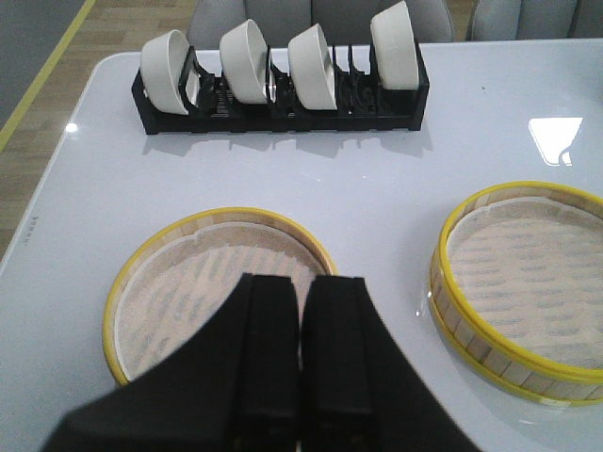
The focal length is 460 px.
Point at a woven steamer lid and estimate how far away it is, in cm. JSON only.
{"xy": [515, 280], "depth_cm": 47.3}
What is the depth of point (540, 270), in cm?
47.9
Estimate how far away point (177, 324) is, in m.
0.46
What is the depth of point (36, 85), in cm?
219.8
